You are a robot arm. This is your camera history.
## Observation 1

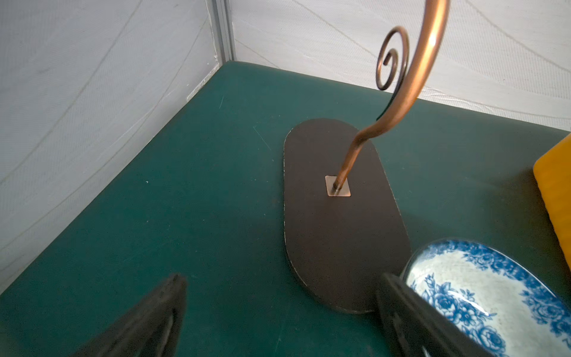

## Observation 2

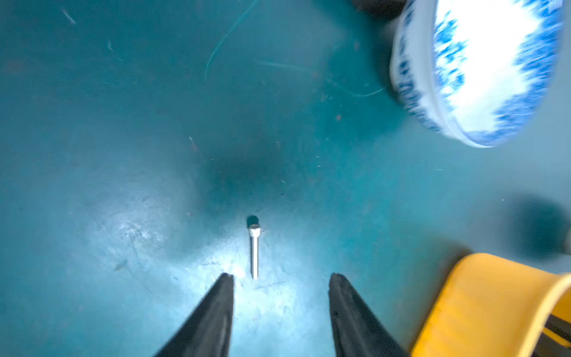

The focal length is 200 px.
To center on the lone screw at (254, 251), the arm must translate left.
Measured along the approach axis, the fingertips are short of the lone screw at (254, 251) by 36 millimetres.
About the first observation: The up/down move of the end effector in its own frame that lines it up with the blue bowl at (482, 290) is 57 millimetres down.
